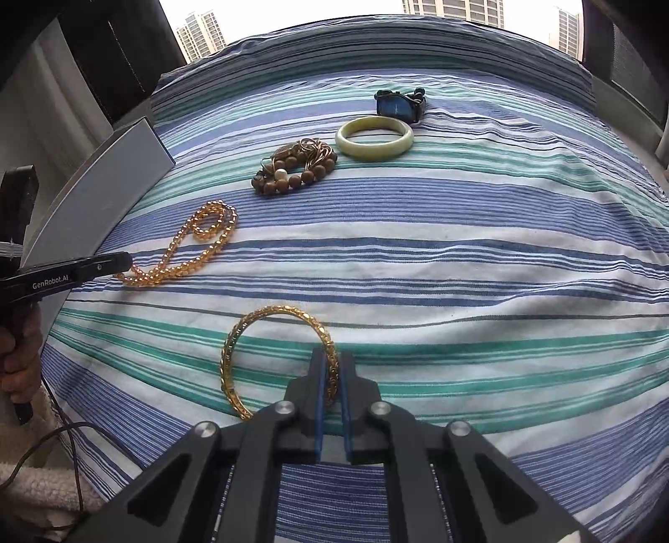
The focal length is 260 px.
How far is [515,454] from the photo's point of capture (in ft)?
0.27

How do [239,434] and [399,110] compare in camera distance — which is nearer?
[239,434]

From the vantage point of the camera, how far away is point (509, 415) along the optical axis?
9.5 cm

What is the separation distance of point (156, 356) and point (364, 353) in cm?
14.8

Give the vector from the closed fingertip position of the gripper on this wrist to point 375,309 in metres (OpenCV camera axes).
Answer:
(0.023, -0.025, 0.011)

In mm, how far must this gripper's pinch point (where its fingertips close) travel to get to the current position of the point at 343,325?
20

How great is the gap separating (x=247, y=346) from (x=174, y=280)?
0.326ft

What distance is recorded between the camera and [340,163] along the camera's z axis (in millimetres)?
213

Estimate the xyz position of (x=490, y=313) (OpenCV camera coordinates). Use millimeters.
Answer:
(87, 14, 121)

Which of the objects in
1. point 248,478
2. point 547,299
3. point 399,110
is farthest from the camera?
point 399,110

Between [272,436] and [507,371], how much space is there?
11.8 centimetres

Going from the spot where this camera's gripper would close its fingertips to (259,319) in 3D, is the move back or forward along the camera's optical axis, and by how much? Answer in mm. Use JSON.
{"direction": "forward", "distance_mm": 21}

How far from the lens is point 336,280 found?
15.4 centimetres

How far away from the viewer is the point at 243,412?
12.2cm

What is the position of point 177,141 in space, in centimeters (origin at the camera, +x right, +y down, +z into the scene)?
(-30.4, -28.8, 37.9)

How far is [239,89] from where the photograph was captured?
1.471ft

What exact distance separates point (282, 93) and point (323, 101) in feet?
0.43

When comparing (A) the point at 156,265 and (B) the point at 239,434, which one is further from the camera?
(A) the point at 156,265

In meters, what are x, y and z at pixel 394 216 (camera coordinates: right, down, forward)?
(0.044, -0.050, 0.170)

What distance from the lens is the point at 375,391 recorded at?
90 mm

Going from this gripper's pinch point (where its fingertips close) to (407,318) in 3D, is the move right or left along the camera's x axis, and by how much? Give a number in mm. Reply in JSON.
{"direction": "right", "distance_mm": 40}

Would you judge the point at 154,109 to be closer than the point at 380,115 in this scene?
No

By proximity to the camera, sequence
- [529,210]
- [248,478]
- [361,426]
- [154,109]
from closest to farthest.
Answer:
[248,478], [361,426], [529,210], [154,109]

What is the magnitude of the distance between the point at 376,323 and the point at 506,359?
7.6cm

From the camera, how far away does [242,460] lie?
0.173 feet

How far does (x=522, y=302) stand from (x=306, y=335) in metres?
0.13

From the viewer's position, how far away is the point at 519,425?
0.298ft
